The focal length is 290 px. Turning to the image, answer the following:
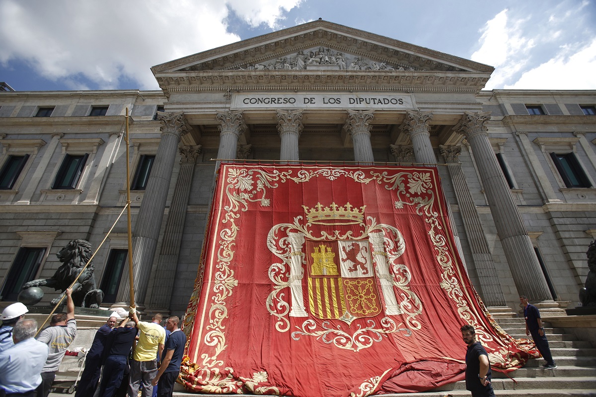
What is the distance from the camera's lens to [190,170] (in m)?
16.5

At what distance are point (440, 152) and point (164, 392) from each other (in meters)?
17.3

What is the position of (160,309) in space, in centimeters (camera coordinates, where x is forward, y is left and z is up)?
(1280, 609, -490)

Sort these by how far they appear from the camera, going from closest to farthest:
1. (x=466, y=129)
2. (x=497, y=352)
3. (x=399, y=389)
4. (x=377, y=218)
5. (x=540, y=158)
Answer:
(x=399, y=389) < (x=497, y=352) < (x=377, y=218) < (x=466, y=129) < (x=540, y=158)

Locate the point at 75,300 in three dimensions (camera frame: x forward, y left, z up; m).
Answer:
(8.89, 6.82, -3.13)

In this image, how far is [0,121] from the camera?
18422 mm

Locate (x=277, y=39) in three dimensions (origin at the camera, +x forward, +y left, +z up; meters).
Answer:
(15.48, 1.10, 8.48)

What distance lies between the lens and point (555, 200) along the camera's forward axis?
16.0 m

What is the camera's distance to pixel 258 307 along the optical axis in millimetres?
7484

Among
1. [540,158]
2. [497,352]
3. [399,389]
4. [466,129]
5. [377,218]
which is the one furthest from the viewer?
[540,158]

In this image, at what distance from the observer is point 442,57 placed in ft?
48.7

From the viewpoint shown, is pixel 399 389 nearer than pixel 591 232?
Yes

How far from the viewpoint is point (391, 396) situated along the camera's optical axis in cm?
511

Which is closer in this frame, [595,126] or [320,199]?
[320,199]

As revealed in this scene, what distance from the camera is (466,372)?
13.1ft

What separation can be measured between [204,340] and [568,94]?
85.7 ft

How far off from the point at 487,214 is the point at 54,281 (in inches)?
756

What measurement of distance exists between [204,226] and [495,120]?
19.0 m

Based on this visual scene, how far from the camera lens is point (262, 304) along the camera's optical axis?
757 centimetres

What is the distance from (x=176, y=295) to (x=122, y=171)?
27.3 feet

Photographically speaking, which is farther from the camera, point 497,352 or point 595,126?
point 595,126

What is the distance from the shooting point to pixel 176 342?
14.7 feet

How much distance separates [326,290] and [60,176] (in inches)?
691
